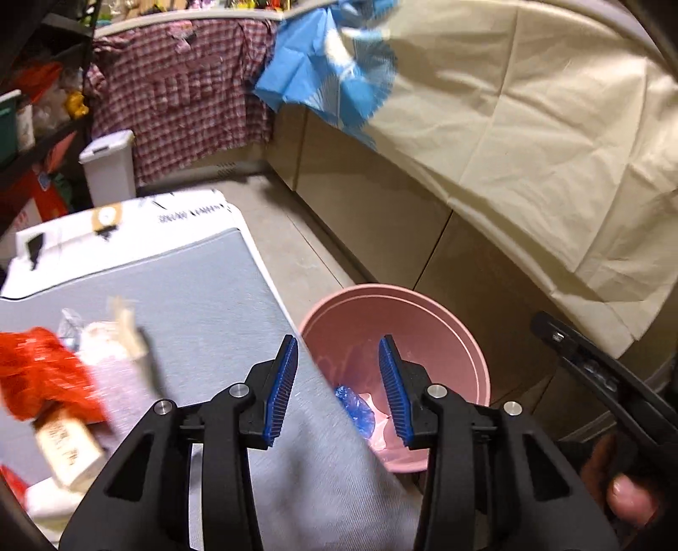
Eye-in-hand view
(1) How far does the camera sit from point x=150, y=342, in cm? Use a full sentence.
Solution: The camera sees point x=150, y=342 at a depth of 19.3 centimeters.
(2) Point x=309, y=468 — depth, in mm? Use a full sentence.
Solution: From the viewpoint of this photo, point x=309, y=468 is 148 millimeters away.
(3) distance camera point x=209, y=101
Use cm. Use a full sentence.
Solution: In camera coordinates, point x=209, y=101 has a depth of 78.3 centimeters.
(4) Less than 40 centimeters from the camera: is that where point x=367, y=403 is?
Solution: nope
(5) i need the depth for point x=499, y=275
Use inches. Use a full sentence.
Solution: The depth of point x=499, y=275 is 14.2 inches.
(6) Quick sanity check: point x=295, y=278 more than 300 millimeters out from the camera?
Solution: yep
